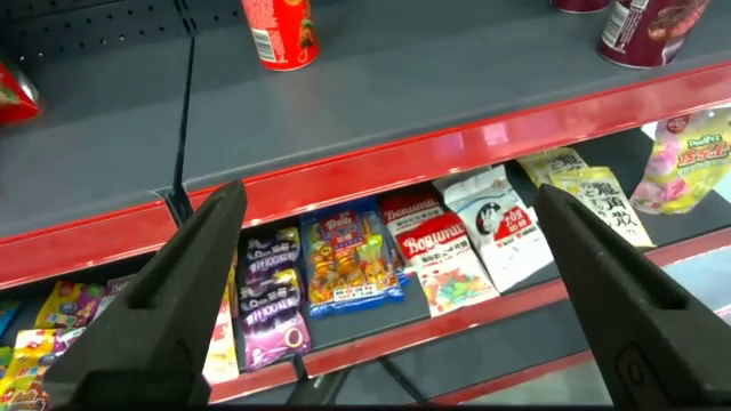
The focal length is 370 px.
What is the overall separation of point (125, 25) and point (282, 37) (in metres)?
0.251

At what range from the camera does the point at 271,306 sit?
2.181 feet

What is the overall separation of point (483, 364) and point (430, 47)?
837mm

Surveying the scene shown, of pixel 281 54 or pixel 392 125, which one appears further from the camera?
pixel 281 54

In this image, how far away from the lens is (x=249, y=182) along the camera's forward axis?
304 mm

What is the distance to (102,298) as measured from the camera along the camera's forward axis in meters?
0.710

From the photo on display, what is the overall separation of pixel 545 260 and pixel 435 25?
0.461m

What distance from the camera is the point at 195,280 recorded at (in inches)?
3.44

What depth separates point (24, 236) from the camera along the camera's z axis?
29.1 cm

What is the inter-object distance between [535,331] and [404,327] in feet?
1.776

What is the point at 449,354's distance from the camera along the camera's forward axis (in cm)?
98.9

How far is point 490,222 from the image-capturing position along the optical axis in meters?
0.696

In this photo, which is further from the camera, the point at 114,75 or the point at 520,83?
the point at 114,75

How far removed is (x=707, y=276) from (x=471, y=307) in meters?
1.052

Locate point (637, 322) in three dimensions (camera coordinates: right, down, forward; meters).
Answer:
(0.056, 0.022, 0.077)

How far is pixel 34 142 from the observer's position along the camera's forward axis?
368 mm

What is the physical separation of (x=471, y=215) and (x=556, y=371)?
2.071 ft

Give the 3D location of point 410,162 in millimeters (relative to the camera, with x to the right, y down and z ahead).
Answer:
(39, -45, 319)

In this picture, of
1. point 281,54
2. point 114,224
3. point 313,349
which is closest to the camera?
point 114,224

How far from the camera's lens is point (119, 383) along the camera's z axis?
2.49 inches

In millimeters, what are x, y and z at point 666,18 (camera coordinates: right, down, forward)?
(244, -161, 301)

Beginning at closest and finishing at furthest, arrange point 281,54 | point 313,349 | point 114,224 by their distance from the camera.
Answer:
1. point 114,224
2. point 281,54
3. point 313,349

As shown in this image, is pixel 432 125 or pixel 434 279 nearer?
pixel 432 125
